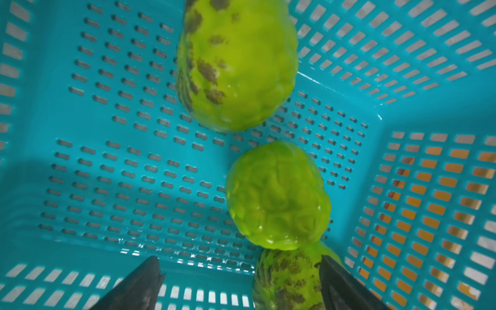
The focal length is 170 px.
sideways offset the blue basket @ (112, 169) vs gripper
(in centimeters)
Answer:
Left by 10 cm.
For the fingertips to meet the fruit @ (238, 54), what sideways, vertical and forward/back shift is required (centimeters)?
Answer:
Left by 0 cm; up by 9 cm; forward by 3 cm.
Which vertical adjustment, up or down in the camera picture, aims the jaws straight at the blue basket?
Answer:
Up.
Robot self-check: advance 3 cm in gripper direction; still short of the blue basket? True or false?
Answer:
True.
